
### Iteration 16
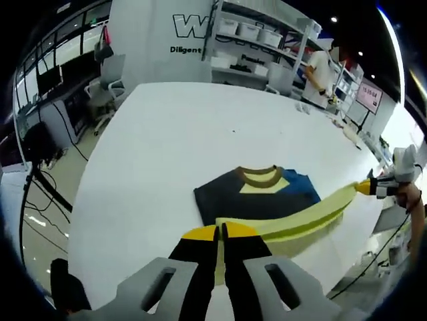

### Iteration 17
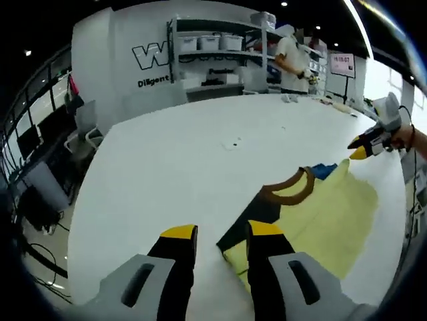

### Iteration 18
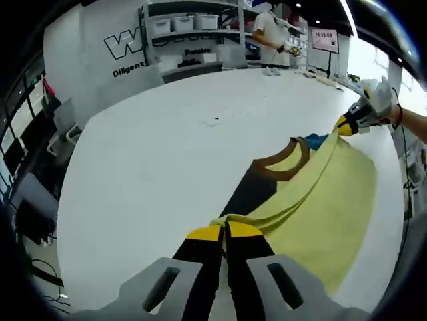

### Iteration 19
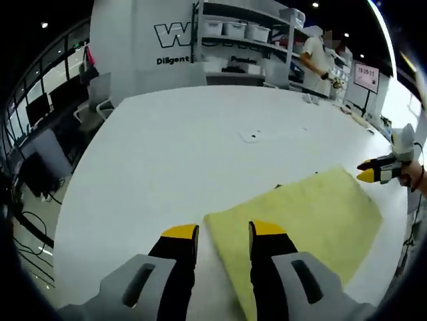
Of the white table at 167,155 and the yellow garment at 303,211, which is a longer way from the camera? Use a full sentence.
As for the white table at 167,155 and the yellow garment at 303,211, the farther away is the white table.
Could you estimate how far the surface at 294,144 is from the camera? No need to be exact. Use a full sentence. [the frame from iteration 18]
The image puts the surface at 294,144 at a depth of 10 inches.
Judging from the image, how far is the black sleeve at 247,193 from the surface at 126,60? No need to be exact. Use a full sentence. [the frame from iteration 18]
The vector from the black sleeve at 247,193 to the surface at 126,60 has a length of 99 inches.
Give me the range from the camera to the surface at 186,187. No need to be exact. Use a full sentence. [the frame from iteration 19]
Looking through the camera, the surface at 186,187 is about 9 inches away.
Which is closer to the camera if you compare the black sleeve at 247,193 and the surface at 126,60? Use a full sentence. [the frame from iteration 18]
Between the black sleeve at 247,193 and the surface at 126,60, the lens is nearest to the black sleeve at 247,193.
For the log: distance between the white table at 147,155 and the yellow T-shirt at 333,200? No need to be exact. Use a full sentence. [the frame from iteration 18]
The direct distance between the white table at 147,155 and the yellow T-shirt at 333,200 works out to 14 inches.
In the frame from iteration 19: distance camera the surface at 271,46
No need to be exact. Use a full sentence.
The distance between the lens and the surface at 271,46 is 59 inches.
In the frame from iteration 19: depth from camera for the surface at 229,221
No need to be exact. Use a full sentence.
The camera is separated from the surface at 229,221 by 7 inches.
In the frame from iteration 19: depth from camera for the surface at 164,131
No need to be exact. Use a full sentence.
Seen from the camera, the surface at 164,131 lies at a depth of 14 inches.
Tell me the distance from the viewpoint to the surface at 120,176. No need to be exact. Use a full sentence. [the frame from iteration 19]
By my estimate, the surface at 120,176 is 9 inches from the camera.
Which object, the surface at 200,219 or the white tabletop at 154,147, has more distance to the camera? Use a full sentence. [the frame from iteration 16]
Seen from the camera, of the surface at 200,219 and the white tabletop at 154,147 the further one is the white tabletop at 154,147.
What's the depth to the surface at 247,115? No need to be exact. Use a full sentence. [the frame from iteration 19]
The surface at 247,115 appears at a camera distance of 18 inches.
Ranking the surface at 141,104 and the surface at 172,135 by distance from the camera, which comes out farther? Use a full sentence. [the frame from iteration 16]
When the surface at 141,104 and the surface at 172,135 are compared by camera distance, the farther is the surface at 141,104.
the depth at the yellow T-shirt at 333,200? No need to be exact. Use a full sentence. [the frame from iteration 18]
The camera sees the yellow T-shirt at 333,200 at a depth of 6 inches.
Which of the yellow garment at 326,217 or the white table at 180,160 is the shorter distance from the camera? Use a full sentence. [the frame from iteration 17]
Comparing the yellow garment at 326,217 with the white table at 180,160, the nearer to the camera is the yellow garment.
